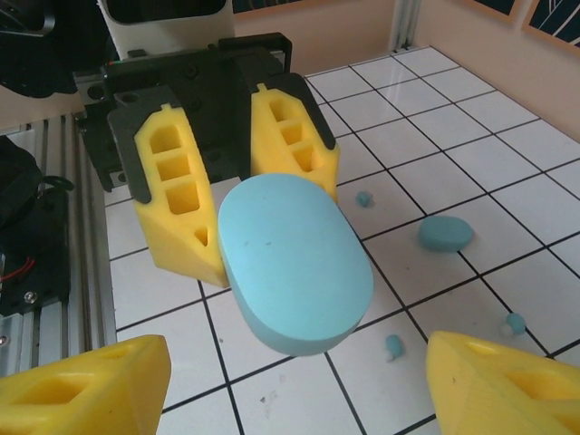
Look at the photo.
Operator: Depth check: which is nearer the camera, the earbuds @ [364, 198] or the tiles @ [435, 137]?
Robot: the earbuds
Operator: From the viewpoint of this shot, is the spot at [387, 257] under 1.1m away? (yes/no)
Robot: yes
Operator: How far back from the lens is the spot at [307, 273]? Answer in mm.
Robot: roughly 99mm
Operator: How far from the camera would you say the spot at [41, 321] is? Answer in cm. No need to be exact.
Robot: roughly 40cm
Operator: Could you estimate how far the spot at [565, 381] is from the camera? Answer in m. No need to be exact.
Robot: roughly 0.07m
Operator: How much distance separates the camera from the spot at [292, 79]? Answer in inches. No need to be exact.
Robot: roughly 6in
